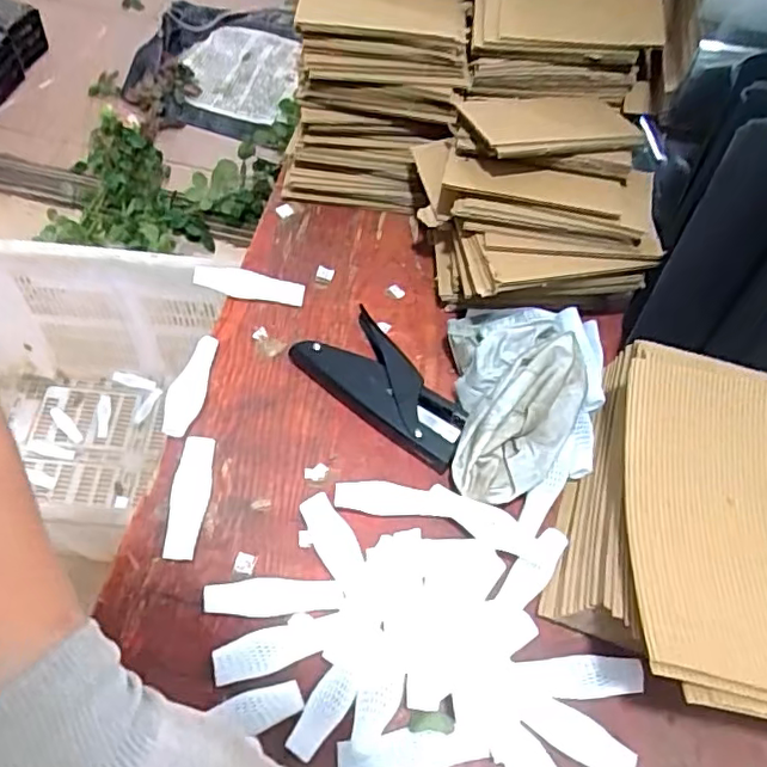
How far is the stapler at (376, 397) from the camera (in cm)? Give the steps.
Edge pixels: (310, 340), (443, 472)
Real span: about 14.7 cm
Apparent span = sqrt((443 - 310)^2 + (472 - 340)^2) = 187 px
Focal length: about 670 px
Distance = focal length * real span / apparent span = 670 * 14.7 / 187 = 52.7 cm
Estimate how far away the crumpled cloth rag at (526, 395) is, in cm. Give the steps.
Edge pixels: (512, 310), (512, 501)
Real span: about 14.3 cm
Apparent span = 501 - 310 = 191 px
Distance = focal length * real span / apparent span = 670 * 14.3 / 191 = 50.2 cm
